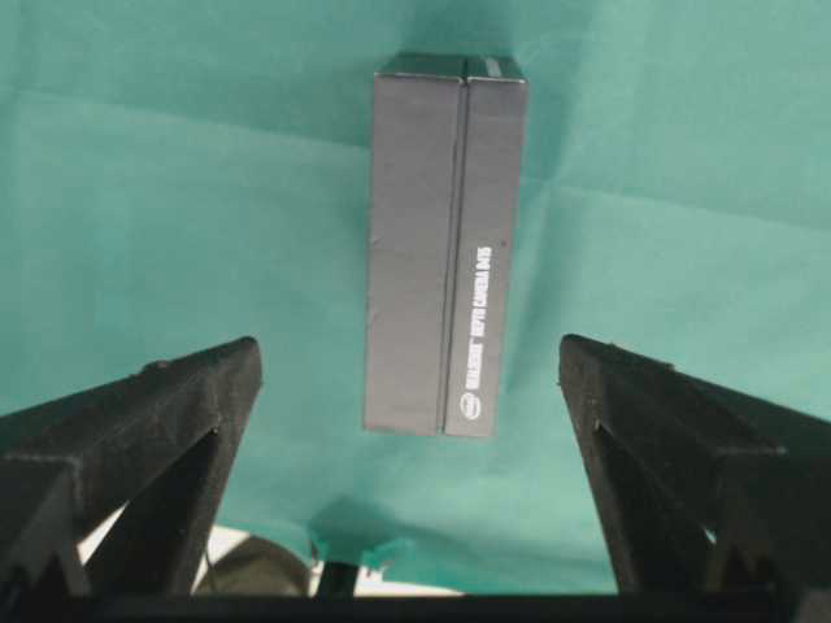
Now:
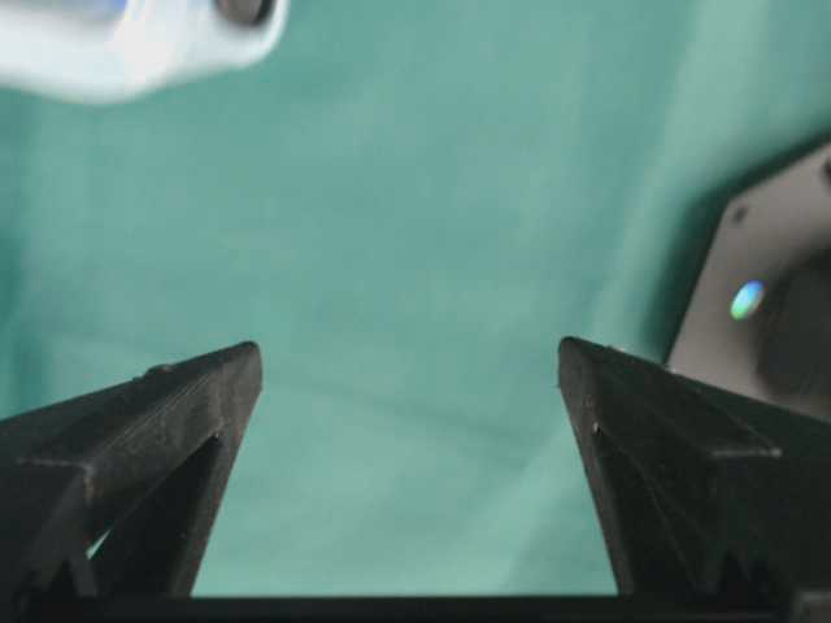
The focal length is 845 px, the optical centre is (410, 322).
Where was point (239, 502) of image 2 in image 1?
[763, 355]
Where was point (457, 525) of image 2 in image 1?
out of view
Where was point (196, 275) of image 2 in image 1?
[754, 108]
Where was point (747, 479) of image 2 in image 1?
on the gripper
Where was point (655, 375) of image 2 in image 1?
on the gripper
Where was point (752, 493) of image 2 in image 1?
on the gripper
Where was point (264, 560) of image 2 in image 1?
hidden
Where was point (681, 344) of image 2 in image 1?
out of view
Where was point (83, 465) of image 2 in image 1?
on the gripper
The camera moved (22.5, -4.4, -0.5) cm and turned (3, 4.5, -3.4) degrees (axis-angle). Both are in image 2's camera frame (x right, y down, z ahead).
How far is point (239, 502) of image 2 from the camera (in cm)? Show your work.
Match in image 1: (763, 355)
Lens distortion: small
Corrected for the turn = (763, 355) rotated by (-3, -4.5, 3.4) degrees = (685, 416)
Parallax in x = 685 - 239 = 446 px
Pixels from centre = 685 - 410 = 275 px
Depth = (focal length · move right - pixels from centre · move ahead) / parallax = (845 · 22.5 - 275 · (-0.5)) / 446 = (19012.5 - (-137.5)) / 446 = 19150 / 446 = 42.9 cm
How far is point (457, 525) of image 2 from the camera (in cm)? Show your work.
Match in image 1: out of view, so can't triangulate
Depth by eye ≈ 42.9 cm
